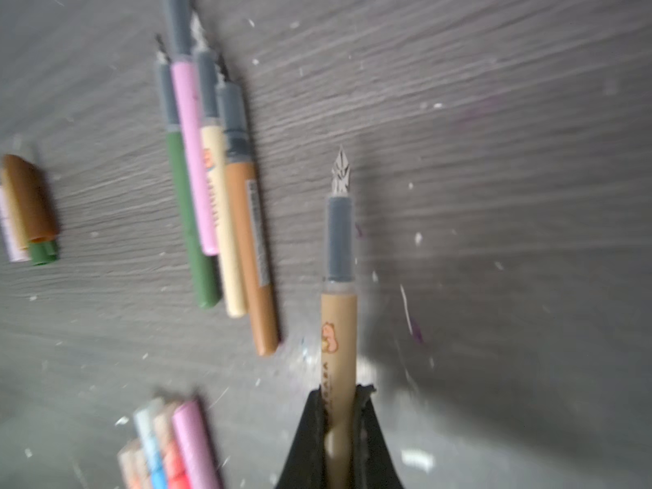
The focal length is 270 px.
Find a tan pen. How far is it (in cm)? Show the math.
Position in the image: (339, 294)
Edges: (321, 318), (357, 318)
Span in the image = 357 - 321 = 36 px
Actual span ≈ 1.1 cm
Distance from the camera = focal length × actual span / span in the image = 270 × 1.1 / 36 = 8.2 cm
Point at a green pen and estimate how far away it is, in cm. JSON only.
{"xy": [201, 263], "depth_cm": 13.6}
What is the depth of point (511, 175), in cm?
8.4
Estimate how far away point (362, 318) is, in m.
0.11
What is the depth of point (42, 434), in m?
0.27
